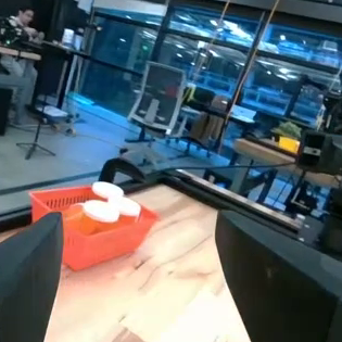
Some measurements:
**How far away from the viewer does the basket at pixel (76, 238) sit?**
0.38m

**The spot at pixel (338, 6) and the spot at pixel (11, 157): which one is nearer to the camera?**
The spot at pixel (11, 157)

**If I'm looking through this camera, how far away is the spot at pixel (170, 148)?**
4.07m

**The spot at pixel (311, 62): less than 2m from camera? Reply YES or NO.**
NO

